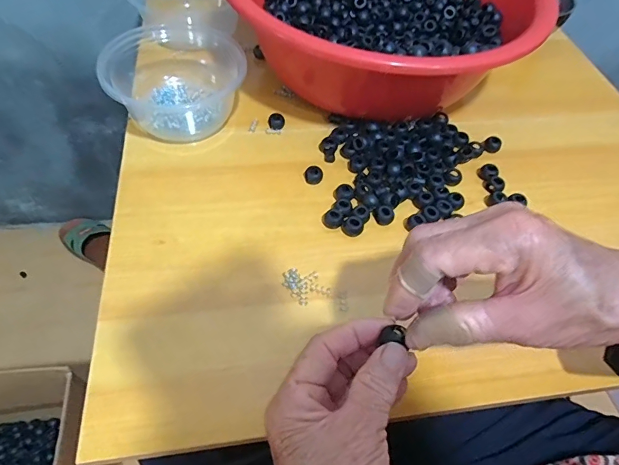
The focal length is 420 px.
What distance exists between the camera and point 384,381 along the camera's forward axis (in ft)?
0.744

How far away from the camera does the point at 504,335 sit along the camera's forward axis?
21.2 cm

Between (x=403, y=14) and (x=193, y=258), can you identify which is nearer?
(x=193, y=258)

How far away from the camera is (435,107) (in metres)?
0.474

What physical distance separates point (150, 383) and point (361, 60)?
0.298 m

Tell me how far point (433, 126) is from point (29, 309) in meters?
0.809

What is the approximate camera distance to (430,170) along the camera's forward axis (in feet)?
1.376

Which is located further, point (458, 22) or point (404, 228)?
point (458, 22)

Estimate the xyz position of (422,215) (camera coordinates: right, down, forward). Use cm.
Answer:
(10.3, -1.6, 38.6)

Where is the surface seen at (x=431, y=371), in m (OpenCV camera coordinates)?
(0.089, 0.101, 0.308)

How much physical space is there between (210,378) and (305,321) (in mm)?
80

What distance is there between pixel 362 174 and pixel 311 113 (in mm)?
104

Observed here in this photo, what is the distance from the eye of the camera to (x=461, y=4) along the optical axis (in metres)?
0.521

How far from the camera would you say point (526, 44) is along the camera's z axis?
382mm

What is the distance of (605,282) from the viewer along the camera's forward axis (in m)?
0.200

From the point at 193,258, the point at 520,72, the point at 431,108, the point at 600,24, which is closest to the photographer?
the point at 193,258

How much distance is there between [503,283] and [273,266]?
187 millimetres

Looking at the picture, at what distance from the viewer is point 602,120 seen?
1.635 feet

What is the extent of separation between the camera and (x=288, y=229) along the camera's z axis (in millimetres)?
381

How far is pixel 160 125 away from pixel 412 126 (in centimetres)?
26.7

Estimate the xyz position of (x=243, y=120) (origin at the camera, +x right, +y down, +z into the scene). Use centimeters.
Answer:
(-7.2, -12.2, 45.9)

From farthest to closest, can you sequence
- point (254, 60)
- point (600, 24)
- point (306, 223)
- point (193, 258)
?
point (600, 24) → point (254, 60) → point (306, 223) → point (193, 258)

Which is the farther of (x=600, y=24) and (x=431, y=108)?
(x=600, y=24)
